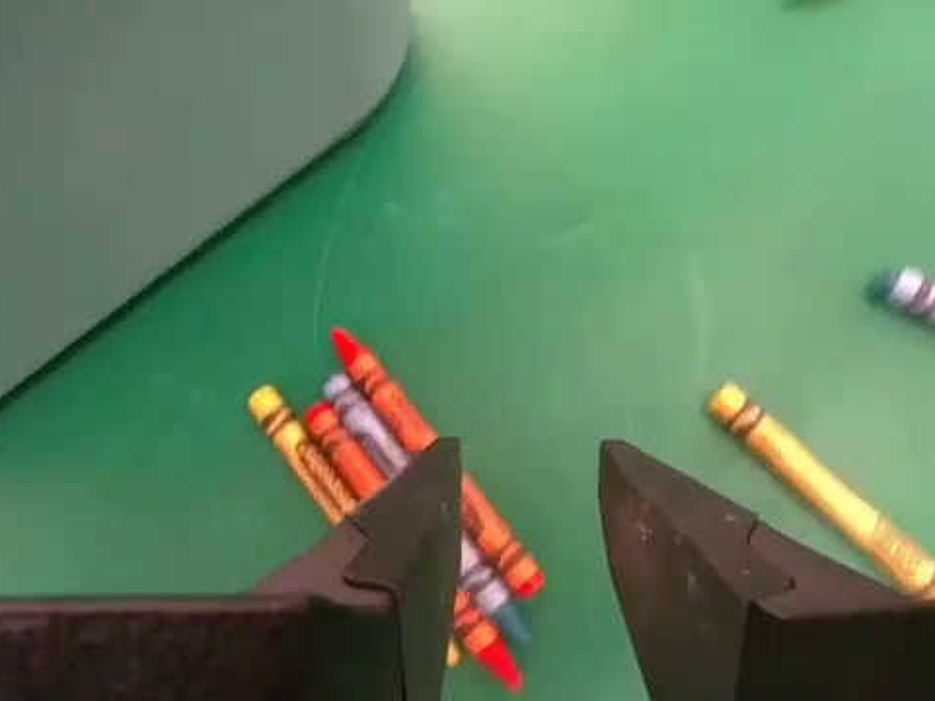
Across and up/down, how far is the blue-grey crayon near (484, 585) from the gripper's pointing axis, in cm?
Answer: 1 cm to the left, 6 cm down.
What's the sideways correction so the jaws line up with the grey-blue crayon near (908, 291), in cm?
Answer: 11 cm to the right.
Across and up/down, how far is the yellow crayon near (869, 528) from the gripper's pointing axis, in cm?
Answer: 9 cm to the right, 4 cm down.
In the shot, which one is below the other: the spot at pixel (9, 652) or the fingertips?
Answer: The spot at pixel (9, 652).
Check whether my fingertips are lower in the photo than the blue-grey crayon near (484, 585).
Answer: No.
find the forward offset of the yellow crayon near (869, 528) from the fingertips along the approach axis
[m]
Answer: About 0.04 m.
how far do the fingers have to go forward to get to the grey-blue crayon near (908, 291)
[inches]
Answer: About 3 in.
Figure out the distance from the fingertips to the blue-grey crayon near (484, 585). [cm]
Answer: About 7 cm.
